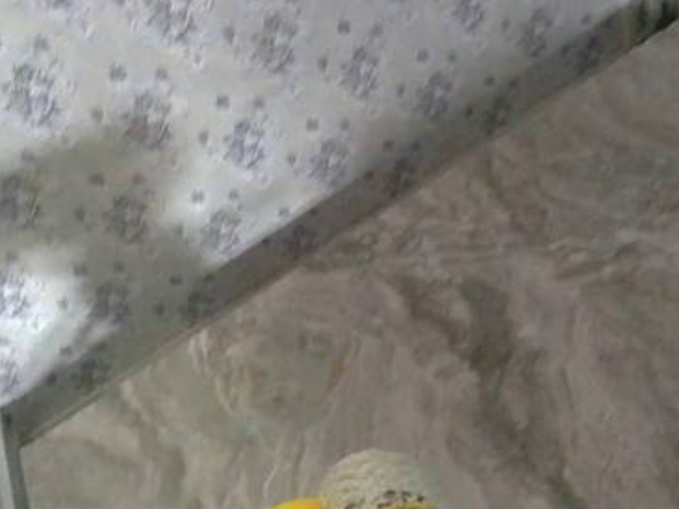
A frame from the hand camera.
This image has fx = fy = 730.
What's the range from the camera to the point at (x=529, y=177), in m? I'd say 0.608 meters.
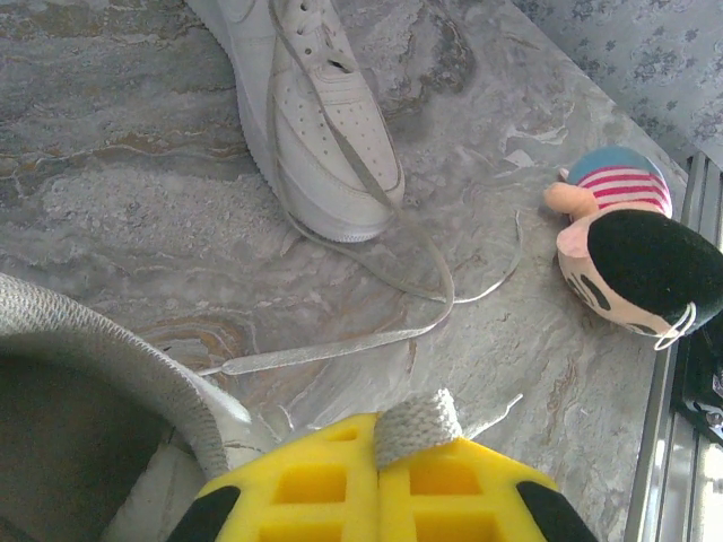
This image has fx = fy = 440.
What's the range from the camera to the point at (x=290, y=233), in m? I'd say 0.280 meters.
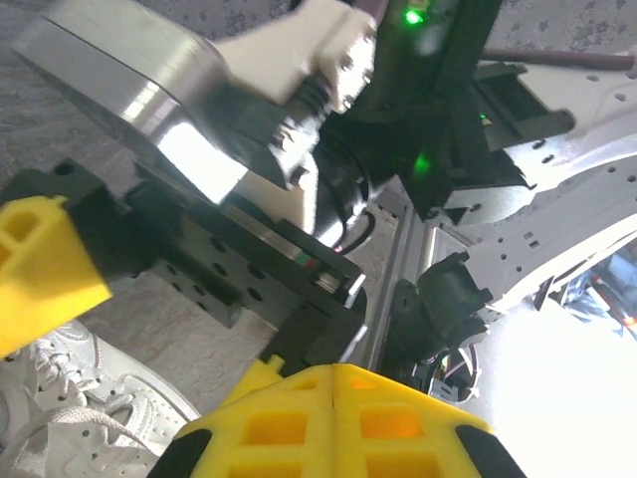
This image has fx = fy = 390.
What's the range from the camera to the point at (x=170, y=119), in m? I'd say 0.080 meters.
